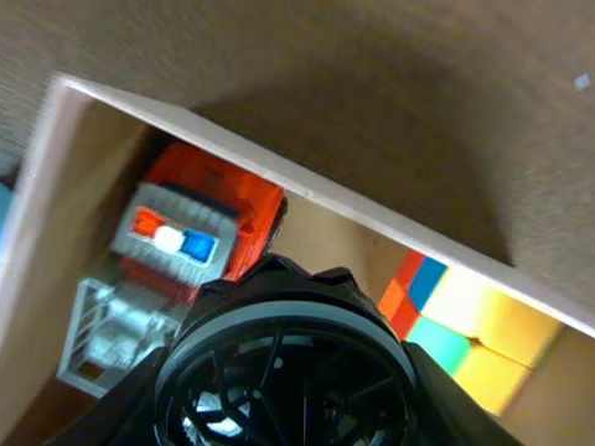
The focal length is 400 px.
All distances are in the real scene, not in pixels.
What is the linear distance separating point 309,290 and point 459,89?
0.157m

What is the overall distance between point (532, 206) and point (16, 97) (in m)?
0.272

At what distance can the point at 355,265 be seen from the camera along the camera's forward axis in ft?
0.700

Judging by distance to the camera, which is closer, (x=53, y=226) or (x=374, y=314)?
(x=374, y=314)

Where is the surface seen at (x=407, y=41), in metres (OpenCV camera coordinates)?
(0.052, -0.086, 0.194)

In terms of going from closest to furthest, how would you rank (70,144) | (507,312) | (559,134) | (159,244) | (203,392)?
(203,392), (70,144), (159,244), (507,312), (559,134)

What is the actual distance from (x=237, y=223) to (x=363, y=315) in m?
0.078

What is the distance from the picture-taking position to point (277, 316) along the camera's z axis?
7.7 cm

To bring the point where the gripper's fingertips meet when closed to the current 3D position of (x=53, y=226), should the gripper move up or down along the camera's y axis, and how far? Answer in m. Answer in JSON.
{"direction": "up", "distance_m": 0.033}

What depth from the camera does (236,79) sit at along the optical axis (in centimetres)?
19.9

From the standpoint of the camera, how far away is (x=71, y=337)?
5.50 inches

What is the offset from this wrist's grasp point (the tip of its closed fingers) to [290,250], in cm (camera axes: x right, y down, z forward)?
(0.3, -2.0, 11.8)

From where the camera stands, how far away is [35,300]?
0.133m

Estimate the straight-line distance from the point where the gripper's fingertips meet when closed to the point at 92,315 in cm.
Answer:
7.8

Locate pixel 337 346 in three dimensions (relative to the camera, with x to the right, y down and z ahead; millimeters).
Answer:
(8, 24, 79)

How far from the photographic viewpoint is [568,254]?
0.210 meters

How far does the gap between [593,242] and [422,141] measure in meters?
0.099

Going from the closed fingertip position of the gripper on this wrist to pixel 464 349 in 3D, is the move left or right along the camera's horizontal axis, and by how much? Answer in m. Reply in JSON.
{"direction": "right", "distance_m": 0.073}

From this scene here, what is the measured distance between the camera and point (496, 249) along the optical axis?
0.690ft

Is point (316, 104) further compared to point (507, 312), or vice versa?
point (316, 104)

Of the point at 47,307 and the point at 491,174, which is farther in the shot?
the point at 491,174

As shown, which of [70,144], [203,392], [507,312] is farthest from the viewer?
[507,312]

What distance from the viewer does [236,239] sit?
15.1 centimetres

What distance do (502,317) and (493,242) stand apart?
0.191ft

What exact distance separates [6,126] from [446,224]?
0.239m

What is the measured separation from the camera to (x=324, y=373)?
79 mm

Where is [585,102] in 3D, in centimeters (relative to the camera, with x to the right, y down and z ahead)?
(13.5, -5.7, 19.7)
